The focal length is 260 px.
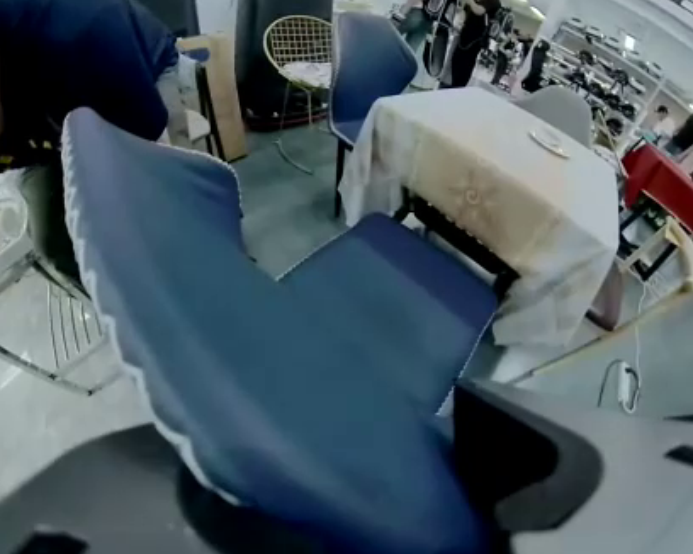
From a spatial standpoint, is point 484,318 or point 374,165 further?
point 374,165

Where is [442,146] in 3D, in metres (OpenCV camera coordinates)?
(0.193, -0.272, 0.465)

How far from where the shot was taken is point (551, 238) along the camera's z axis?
1.264 feet

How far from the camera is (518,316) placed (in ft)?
1.84

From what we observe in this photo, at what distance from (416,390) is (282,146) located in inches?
62.09

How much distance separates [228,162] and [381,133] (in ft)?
3.72

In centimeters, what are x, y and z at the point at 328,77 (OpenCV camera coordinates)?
(-13.0, -102.2, 111.5)

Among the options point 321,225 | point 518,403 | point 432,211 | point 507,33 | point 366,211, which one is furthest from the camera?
point 507,33

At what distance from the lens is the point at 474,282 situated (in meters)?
0.53

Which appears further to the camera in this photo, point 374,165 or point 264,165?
point 264,165

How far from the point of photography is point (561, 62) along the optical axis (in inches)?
95.59

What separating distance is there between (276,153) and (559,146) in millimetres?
1456

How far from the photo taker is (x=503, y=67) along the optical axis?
8.293 feet

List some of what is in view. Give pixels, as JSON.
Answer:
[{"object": "blue chair", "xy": [299, 350]}]

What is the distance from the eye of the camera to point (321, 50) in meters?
1.21

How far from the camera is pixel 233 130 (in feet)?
4.13

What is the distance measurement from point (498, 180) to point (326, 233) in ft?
2.70

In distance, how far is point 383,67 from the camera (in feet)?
2.54
